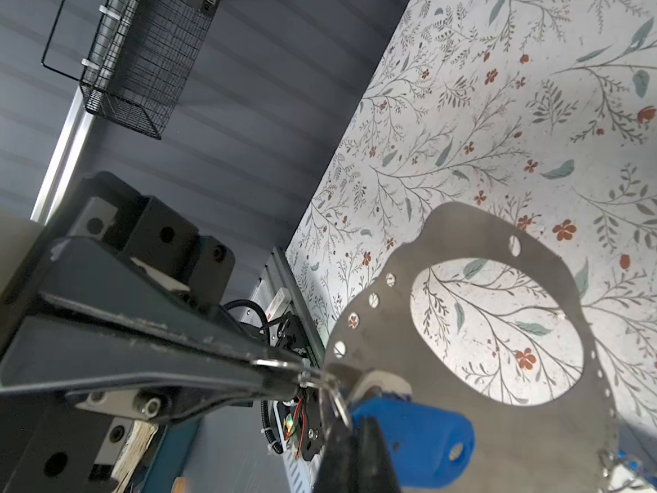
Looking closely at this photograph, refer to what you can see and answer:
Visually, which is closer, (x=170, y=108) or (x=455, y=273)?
(x=455, y=273)

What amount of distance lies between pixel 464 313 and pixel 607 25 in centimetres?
26.0

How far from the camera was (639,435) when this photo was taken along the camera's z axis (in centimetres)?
21.0

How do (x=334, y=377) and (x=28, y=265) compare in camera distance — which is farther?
(x=28, y=265)

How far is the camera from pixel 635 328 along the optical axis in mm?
224

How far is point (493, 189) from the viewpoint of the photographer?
1.143ft

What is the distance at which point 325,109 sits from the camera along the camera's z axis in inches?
28.02

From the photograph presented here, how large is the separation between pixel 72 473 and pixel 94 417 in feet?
0.055

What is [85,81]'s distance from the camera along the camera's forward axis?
1.850 ft

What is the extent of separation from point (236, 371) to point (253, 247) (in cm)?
69.2

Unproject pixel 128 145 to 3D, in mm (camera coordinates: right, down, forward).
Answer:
(-324, -157, 641)

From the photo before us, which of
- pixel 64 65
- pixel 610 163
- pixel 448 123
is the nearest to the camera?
pixel 610 163

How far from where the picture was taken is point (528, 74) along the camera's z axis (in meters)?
0.348

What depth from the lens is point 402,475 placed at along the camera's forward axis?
0.106m

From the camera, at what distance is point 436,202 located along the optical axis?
1.354 ft

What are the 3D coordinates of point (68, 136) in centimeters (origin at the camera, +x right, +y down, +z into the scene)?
(-38.7, -15.8, 59.4)

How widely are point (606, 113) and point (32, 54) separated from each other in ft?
2.335
